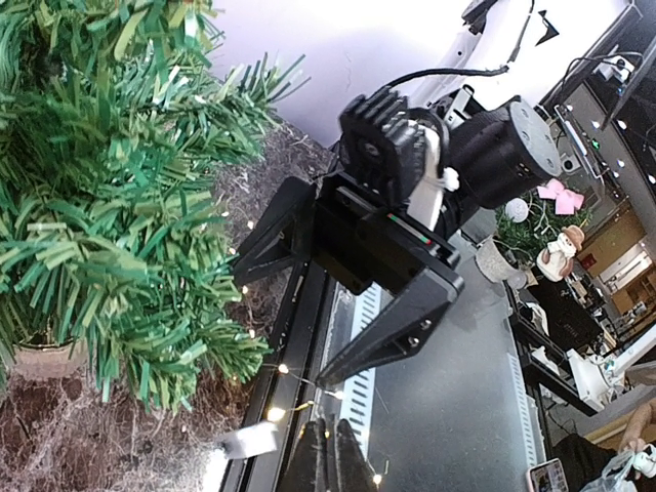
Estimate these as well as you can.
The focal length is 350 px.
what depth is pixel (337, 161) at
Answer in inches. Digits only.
26.7

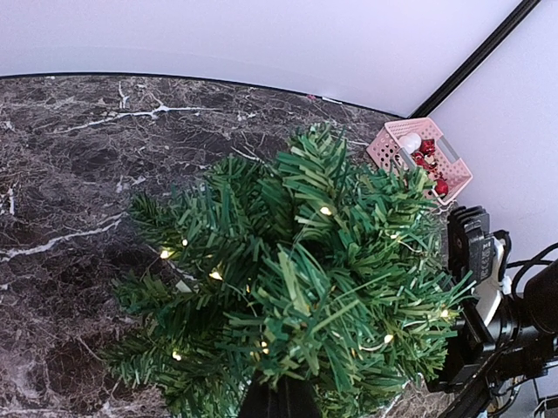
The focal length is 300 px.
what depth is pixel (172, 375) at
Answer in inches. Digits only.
5.2

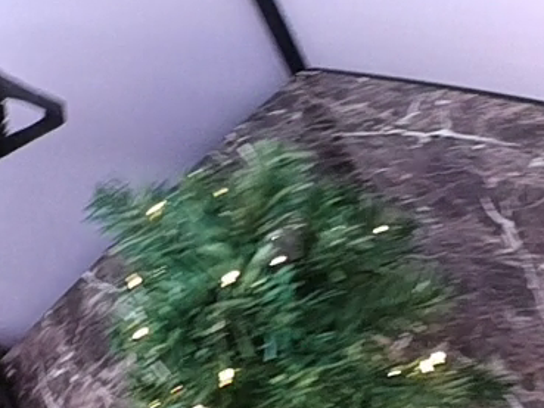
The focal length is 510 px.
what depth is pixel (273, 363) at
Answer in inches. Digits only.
8.3

